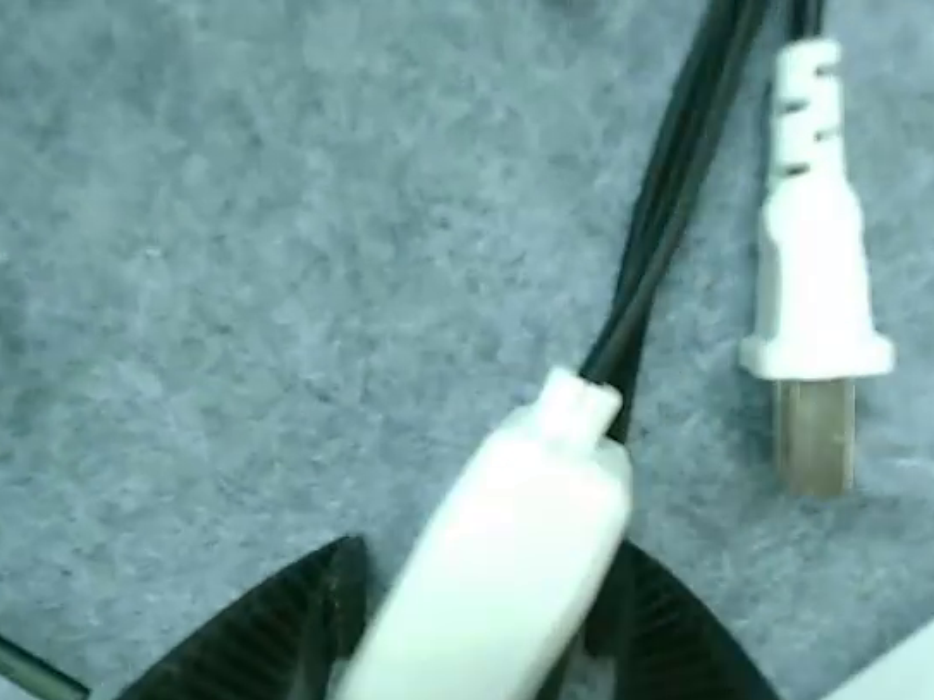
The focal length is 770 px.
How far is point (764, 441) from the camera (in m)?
0.125
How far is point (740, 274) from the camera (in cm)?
11.7
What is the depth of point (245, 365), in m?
0.128
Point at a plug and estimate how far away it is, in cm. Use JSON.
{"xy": [814, 343], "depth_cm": 10.5}
